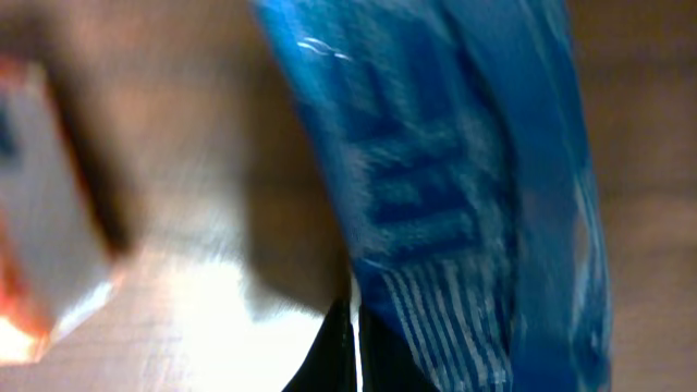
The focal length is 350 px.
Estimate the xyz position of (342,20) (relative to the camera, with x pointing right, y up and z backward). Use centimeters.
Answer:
(-0.1, 3.9, -7.9)

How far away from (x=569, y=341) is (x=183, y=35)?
0.13 metres

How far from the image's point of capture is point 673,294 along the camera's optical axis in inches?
3.90

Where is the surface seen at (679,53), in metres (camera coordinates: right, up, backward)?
(0.077, 0.033, -0.082)

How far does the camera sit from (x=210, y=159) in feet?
0.28

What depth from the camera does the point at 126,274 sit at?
0.09m

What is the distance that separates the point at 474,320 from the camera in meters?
0.10

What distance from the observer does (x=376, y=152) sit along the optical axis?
89 mm

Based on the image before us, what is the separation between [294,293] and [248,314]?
1.4cm

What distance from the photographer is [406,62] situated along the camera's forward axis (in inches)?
3.30

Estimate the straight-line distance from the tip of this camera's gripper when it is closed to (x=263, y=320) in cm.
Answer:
2.2

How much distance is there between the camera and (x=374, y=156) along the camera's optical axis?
89mm

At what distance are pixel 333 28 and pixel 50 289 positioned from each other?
3.16 inches

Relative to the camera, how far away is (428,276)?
98 millimetres

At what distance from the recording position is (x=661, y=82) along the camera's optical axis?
0.08 metres

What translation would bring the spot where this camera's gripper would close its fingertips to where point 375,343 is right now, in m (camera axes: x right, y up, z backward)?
(0.006, 0.007, 0.028)

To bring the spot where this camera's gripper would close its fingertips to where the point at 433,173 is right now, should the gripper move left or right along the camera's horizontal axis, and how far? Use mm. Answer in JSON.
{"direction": "right", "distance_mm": 23}

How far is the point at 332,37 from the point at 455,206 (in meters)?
0.05

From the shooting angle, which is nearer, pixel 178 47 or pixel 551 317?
pixel 178 47

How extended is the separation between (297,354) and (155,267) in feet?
0.15

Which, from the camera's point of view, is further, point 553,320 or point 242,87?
point 553,320

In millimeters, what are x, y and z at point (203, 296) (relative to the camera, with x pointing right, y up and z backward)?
(-38, -27, -94)

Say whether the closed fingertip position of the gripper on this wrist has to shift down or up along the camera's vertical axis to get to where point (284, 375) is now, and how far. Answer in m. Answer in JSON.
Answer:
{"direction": "down", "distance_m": 0.017}
